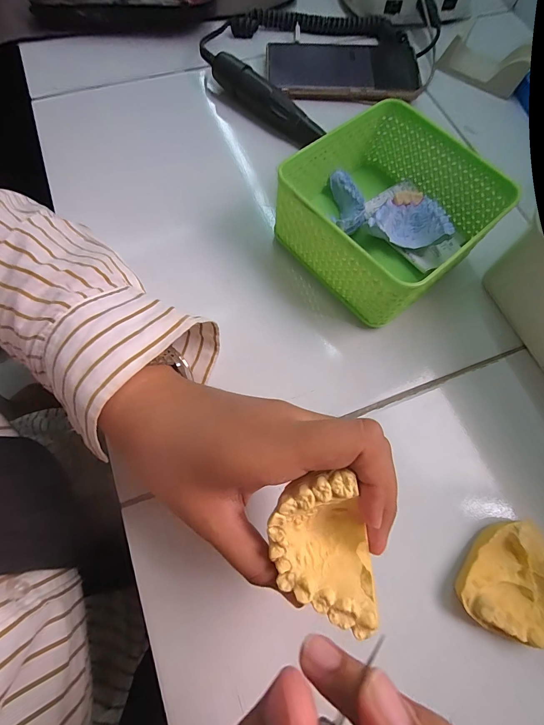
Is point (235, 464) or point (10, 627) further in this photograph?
point (10, 627)

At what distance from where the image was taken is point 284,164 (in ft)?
0.75

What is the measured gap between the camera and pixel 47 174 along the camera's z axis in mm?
429

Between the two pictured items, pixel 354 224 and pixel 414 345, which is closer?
pixel 354 224

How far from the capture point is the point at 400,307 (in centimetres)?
22.6

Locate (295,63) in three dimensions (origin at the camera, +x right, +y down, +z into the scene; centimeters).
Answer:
(2.5, -32.8, 35.8)

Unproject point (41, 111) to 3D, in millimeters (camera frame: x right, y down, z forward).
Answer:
(-248, -270, 351)

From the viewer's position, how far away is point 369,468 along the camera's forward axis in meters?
0.12

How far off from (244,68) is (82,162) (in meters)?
0.24

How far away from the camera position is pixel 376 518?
0.13 m

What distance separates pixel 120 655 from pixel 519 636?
1.049 ft

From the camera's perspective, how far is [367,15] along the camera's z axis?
1.218 ft

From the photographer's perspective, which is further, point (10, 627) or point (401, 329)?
point (401, 329)

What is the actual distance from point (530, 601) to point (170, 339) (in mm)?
261

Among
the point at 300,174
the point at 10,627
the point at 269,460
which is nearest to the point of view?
the point at 269,460

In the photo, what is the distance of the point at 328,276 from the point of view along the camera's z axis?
0.828ft

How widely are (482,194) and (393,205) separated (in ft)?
0.21

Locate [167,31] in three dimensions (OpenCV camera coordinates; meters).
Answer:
(-0.117, -0.371, 0.366)

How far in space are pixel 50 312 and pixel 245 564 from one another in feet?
0.53

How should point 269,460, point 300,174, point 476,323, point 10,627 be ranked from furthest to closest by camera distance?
point 476,323, point 300,174, point 10,627, point 269,460

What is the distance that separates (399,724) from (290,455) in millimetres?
72

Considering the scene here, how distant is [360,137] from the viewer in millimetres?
267

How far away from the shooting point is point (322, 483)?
130 mm
